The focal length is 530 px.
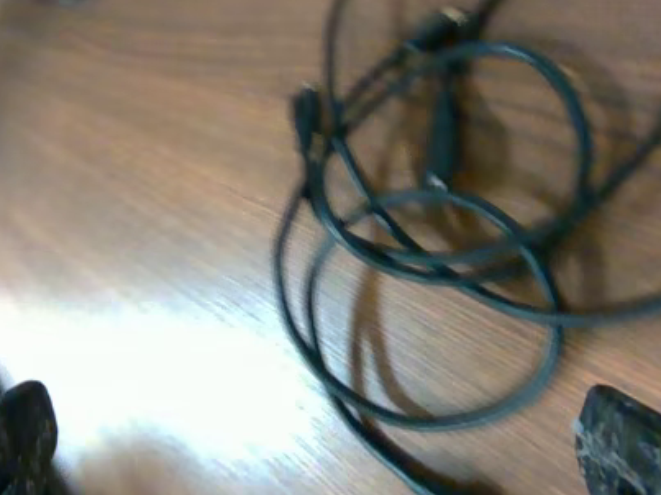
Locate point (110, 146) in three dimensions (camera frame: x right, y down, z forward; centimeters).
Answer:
(-18.2, -8.4, 43.3)

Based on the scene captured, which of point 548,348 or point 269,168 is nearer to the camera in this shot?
point 548,348

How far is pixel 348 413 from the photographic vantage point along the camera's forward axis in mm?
238

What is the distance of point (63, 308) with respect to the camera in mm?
433

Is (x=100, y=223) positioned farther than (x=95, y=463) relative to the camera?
Yes

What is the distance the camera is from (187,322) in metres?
0.327

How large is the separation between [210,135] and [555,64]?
0.217 metres

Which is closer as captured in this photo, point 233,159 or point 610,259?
point 610,259

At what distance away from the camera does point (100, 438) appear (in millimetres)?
366

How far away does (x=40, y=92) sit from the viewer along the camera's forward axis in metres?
0.561

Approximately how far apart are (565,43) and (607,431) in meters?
0.171

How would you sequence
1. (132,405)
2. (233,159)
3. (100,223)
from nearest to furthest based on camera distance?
(233,159), (132,405), (100,223)

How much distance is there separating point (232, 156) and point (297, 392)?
150mm

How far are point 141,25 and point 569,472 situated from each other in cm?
44.1

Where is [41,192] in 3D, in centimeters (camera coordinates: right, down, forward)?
(-28.1, -5.4, 50.7)

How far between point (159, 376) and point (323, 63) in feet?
0.706

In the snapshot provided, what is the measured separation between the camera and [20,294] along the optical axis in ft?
1.618

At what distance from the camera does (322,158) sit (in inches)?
9.91

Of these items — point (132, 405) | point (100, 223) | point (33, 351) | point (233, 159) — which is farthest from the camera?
point (33, 351)

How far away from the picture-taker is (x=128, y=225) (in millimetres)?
391

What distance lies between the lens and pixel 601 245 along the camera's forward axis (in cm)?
18.9

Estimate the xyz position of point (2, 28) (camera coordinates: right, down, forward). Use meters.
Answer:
(-0.446, -0.298, 0.696)

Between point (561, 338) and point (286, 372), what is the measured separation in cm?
13.6
